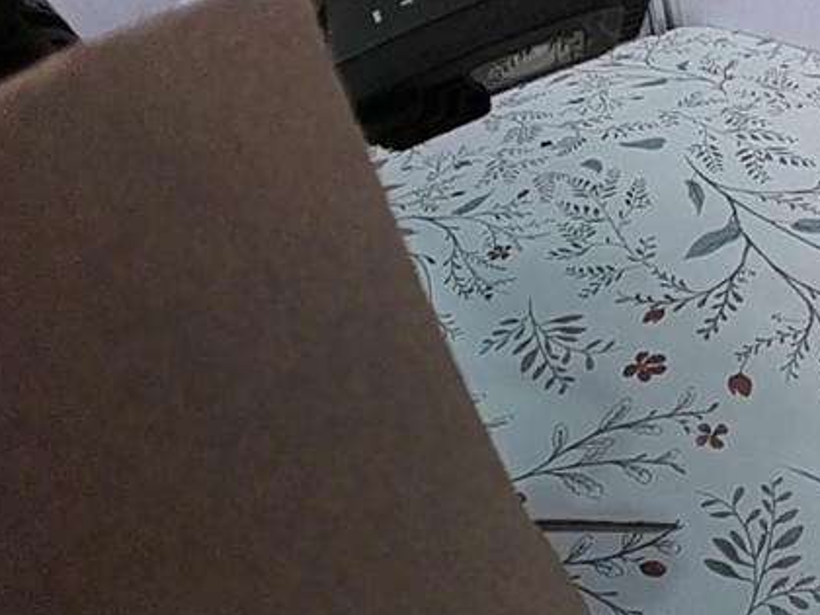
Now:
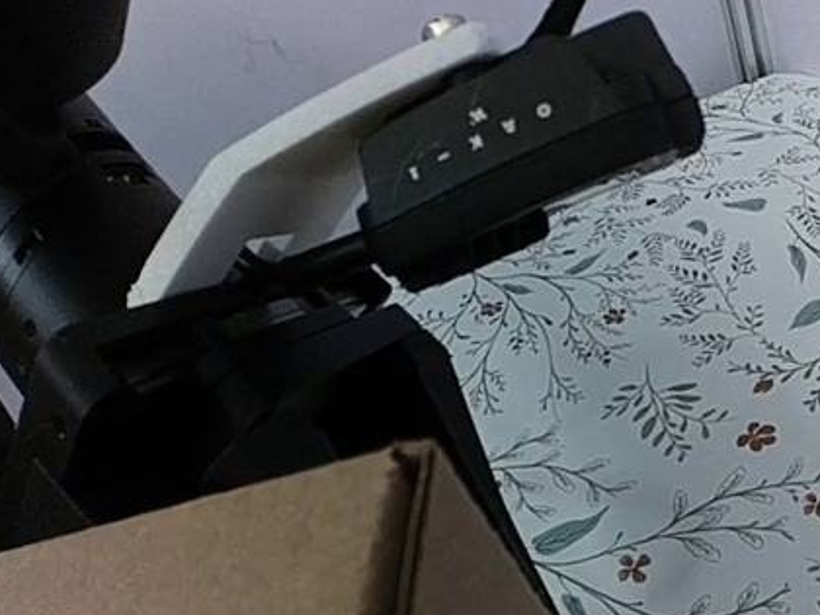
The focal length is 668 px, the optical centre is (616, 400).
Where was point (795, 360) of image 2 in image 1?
[689, 289]
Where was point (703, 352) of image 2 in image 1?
[591, 284]
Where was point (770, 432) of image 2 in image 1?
[659, 361]
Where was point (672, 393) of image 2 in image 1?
[555, 325]
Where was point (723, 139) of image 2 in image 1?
[625, 85]
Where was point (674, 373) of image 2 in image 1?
[559, 306]
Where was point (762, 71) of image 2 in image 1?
[670, 24]
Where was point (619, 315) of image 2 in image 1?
[505, 251]
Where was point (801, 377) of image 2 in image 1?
[695, 306]
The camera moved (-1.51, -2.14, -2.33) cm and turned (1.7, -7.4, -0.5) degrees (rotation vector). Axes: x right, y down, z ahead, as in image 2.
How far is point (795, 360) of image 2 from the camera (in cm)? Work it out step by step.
In image 1: (689, 289)
Lens distortion: small
Without the rotation = (689, 289) rotated by (-1.7, 7.4, 0.5) degrees = (778, 308)
Disparity in y = 308 - 360 = -52 px
Pixels from centre = 308 - 400 = -92 px
Depth = (focal length * move down - pixels from centre * move ahead) / disparity = (668 * (-2.14) - (-92) * (-2.33)) / (-52) = (-1429.52 - 214.36) / (-52) = -1643.88 / (-52) = 31.6 cm
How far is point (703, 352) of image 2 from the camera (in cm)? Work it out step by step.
In image 1: (591, 284)
Lens distortion: small
Without the rotation = (591, 284) rotated by (-1.7, 7.4, 0.5) degrees = (678, 304)
Disparity in y = 304 - 352 = -48 px
Pixels from centre = 304 - 400 = -96 px
Depth = (focal length * move down - pixels from centre * move ahead) / disparity = (668 * (-2.14) - (-96) * (-2.33)) / (-48) = (-1429.52 - 223.68) / (-48) = -1653.2 / (-48) = 34.4 cm
